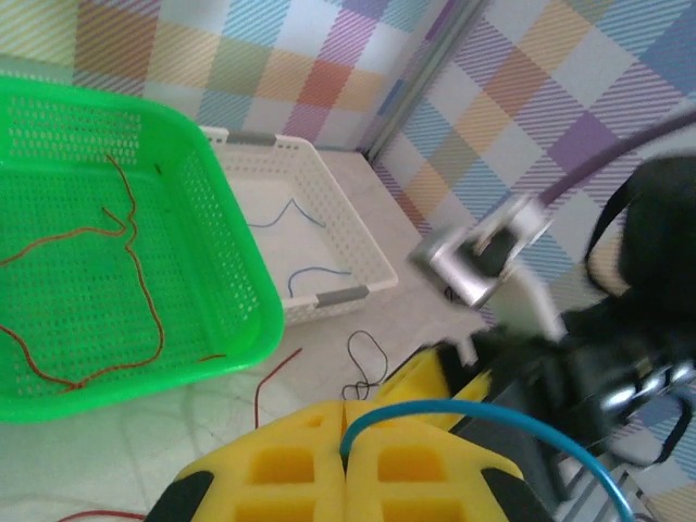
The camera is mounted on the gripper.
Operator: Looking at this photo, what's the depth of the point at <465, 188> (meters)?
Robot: I'd estimate 0.846 m.
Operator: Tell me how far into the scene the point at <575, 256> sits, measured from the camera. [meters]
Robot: Somewhere near 0.711 m.
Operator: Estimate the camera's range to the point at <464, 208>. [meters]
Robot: Around 0.853 m.
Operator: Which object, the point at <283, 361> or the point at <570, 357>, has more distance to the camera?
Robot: I think the point at <283, 361>.
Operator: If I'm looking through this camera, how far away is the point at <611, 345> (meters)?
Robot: Close to 0.209 m.
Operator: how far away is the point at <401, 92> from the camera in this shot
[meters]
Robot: I'd estimate 0.887 m.
